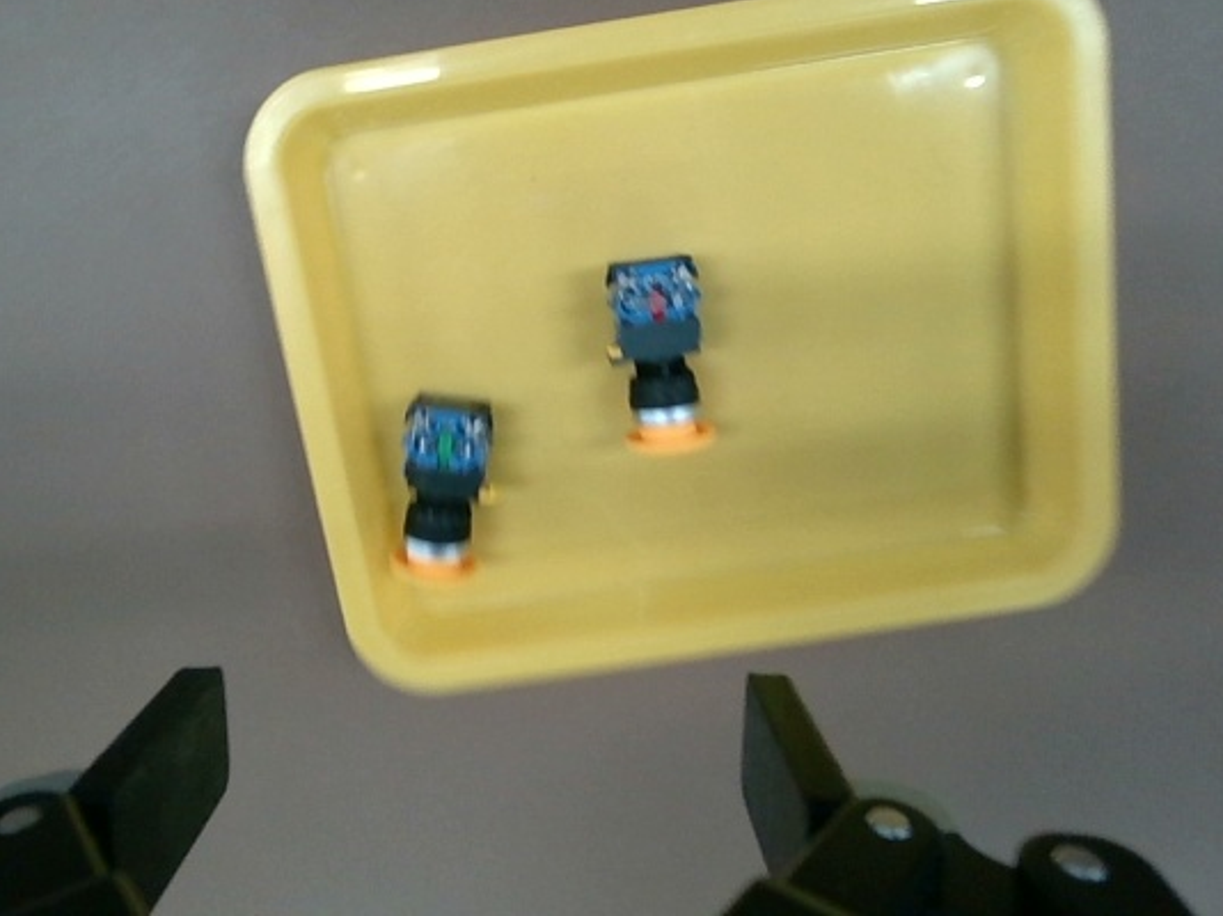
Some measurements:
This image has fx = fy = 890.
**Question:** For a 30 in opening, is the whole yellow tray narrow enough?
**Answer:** yes

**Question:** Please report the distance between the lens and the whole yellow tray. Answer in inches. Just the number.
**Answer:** 14.7

